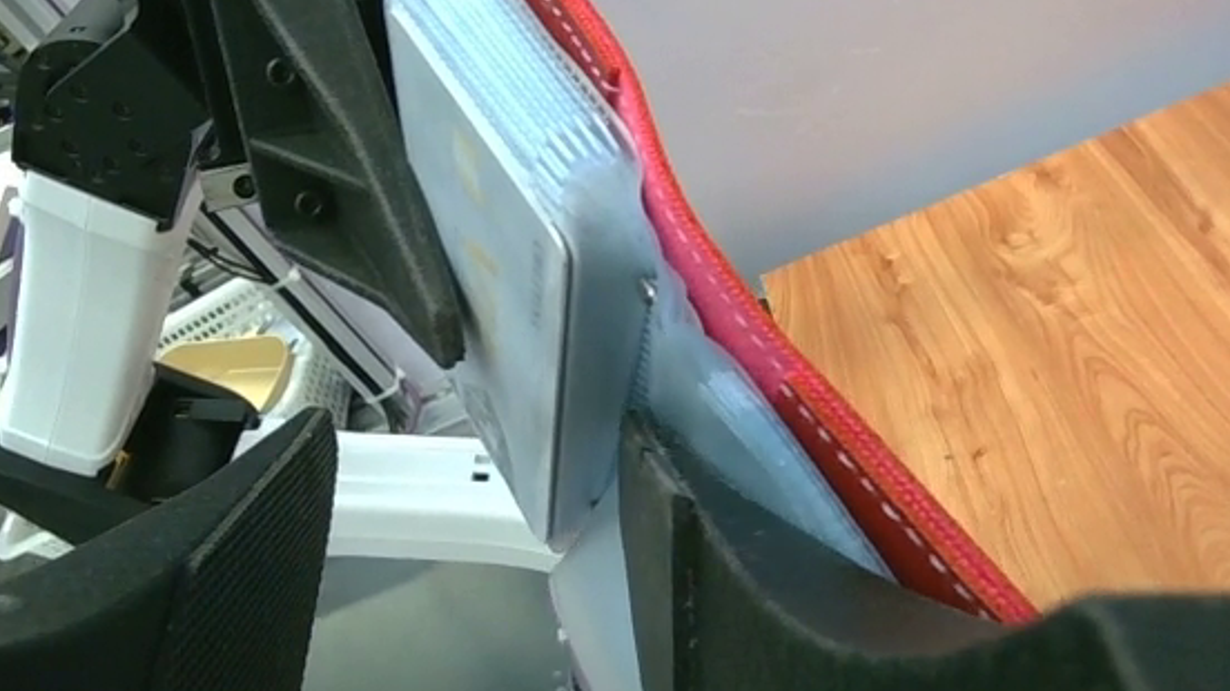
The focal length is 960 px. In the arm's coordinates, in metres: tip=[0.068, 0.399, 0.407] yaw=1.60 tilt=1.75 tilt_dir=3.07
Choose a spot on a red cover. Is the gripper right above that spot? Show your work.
Red cover: pixel (941, 569)
Spot straight below the gripper: (512, 476)
Gap right in the picture ≈ 0.056 m
Gap up in the picture ≈ -0.047 m
Picture right, in the arm's axes = (cos(yaw), sin(yaw)) = (cos(1.60), sin(1.60)) = (-0.029, 1.000)
Picture up, in the arm's axes = (-sin(yaw), cos(yaw)) = (-1.000, -0.029)
Move = gap right × picture right + gap up × picture up = 0.056 × (-0.029, 1.000) + (-0.047) × (-1.000, -0.029) = (0.045, 0.057) m
New position = tip + move = (0.068, 0.399) + (0.045, 0.057) = (0.113, 0.456) m
Distance to move = √(0.045² + 0.057²) = 0.073 m
Lined up (within 0.02 m)? 0.073 ≥ 0.02, so no
